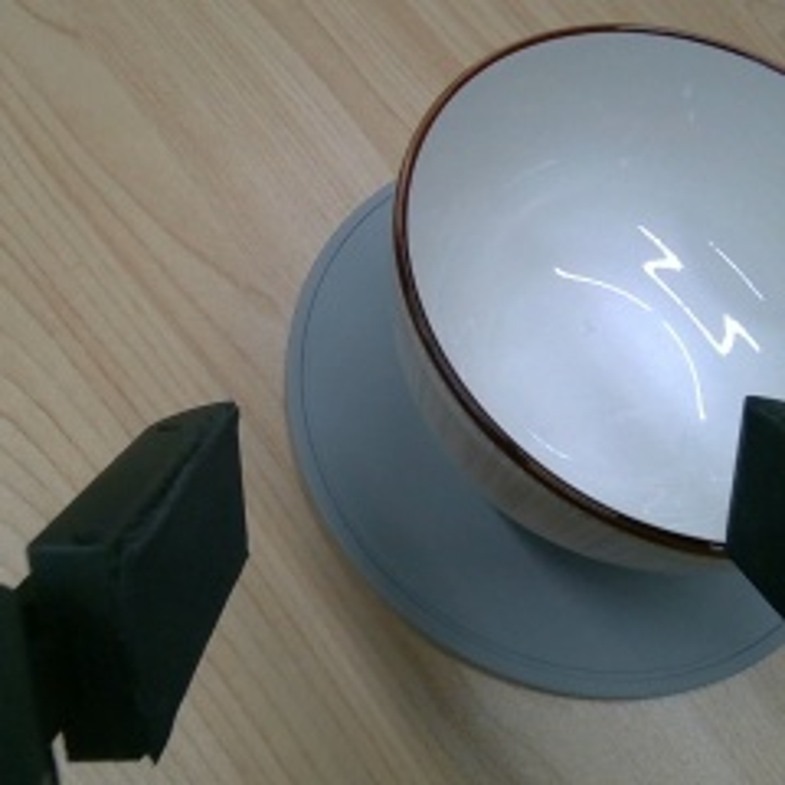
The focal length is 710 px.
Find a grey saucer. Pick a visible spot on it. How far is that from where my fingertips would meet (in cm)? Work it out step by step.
Where the fingertips would meet: pixel (486, 433), depth ≈ 11.2 cm
Grey saucer: pixel (583, 629), depth ≈ 16.6 cm
Forward = object depth − fingertip depth = 16.6 − 11.2 = 5.4 cm
Right of the fingertips ≈ 2.7 cm
Down from the fingertips ≈ 4.9 cm
Total distance = √(forward² + right² + down²) = √(5.4² + 2.7² + 4.9²) = 7.8 cm
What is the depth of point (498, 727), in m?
0.159
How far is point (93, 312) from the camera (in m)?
0.181
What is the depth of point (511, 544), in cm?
17.1
